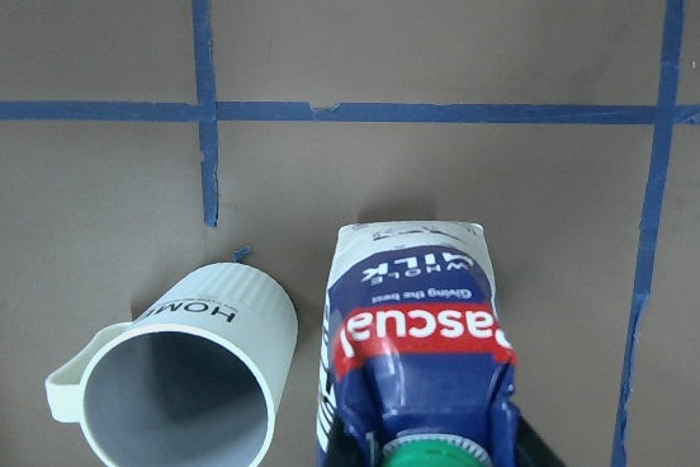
[INFO] grip width for the cup at pixel (173, 392): 81 millimeters.
[INFO] length estimate for the cup at pixel (173, 392): 116 millimeters.
[INFO] the cup at pixel (173, 392) distance from viewpoint: 316 millimeters.
